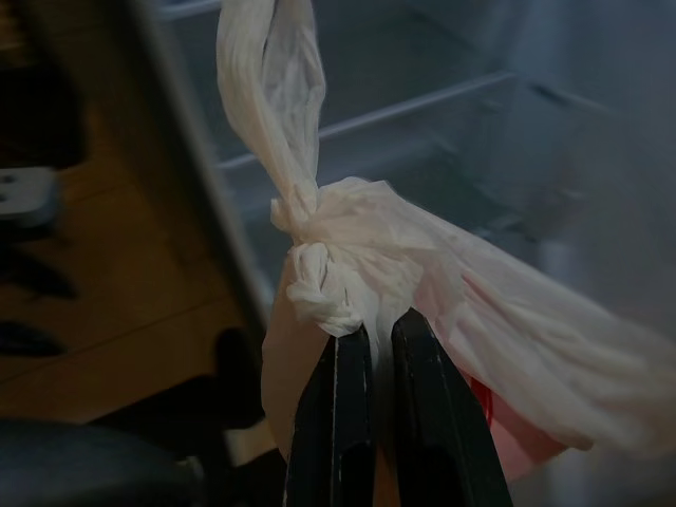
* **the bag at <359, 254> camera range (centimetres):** 11
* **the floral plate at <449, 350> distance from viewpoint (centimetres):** Not in the image
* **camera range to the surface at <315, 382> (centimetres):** 8
